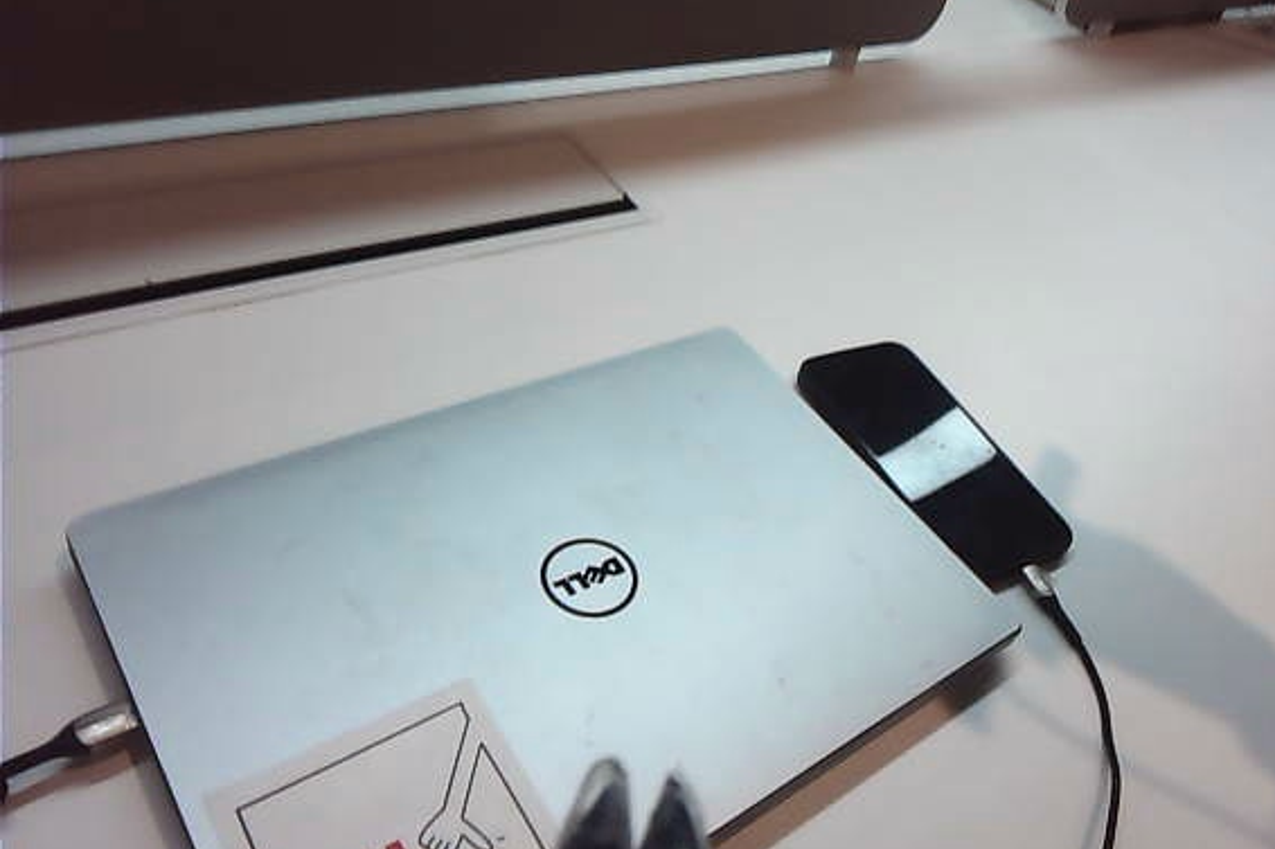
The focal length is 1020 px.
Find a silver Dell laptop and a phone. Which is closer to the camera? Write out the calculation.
Silver Dell laptop: pixel (667, 577), depth: about 43.2 cm
Phone: pixel (872, 395), depth: about 56.7 cm
Depths: 43.2 < 56.7
Closer: silver Dell laptop
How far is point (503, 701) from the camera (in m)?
0.372
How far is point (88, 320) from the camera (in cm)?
48.7
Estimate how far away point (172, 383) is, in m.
0.472
